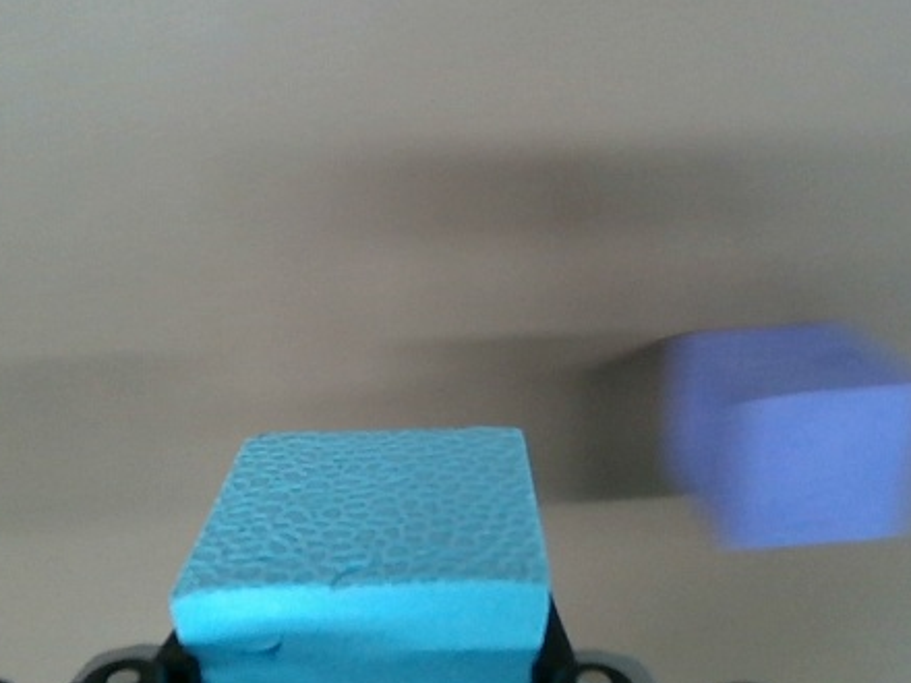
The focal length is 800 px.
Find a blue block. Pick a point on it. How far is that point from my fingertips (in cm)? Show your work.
Where the fingertips would meet: at (385, 609), depth ~ 16.4 cm
Blue block: at (798, 423), depth ~ 26.1 cm
Forward = object depth - fingertip depth = 26.1 - 16.4 = 9.7 cm
Right of the fingertips ~ 12.8 cm
Down from the fingertips ~ -2.5 cm
Distance = sqrt(forward**2 + right**2 + down**2) = sqrt(9.7**2 + 12.8**2 + (-2.5)**2) = 16.3 cm
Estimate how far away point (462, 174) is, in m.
0.287
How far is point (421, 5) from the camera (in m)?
0.267
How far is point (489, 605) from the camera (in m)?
0.117
